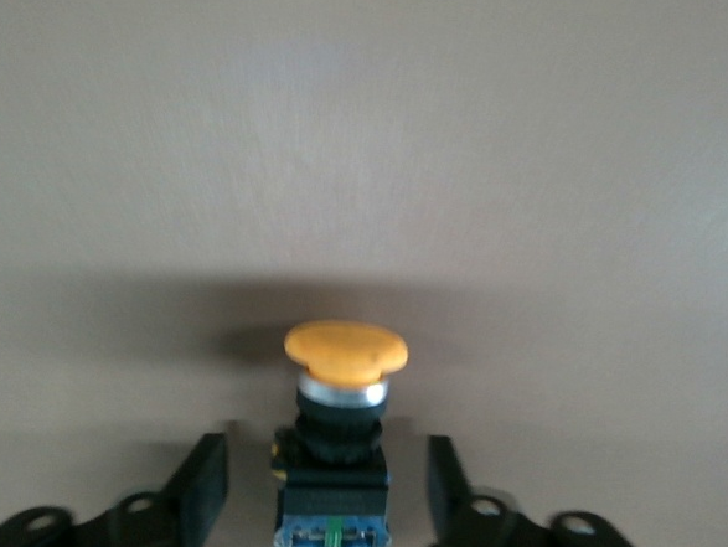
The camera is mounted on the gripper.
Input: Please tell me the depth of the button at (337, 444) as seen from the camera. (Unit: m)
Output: Roughly 0.142m from the viewpoint.
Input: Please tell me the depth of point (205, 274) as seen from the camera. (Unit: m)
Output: Roughly 0.161m from the viewpoint.
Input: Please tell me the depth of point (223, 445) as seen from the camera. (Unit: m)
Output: Roughly 0.154m from the viewpoint.
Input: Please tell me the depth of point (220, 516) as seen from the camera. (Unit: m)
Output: Roughly 0.168m from the viewpoint.
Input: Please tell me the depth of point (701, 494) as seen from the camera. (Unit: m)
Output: Roughly 0.193m from the viewpoint.
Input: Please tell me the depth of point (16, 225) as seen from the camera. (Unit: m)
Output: Roughly 0.153m from the viewpoint.
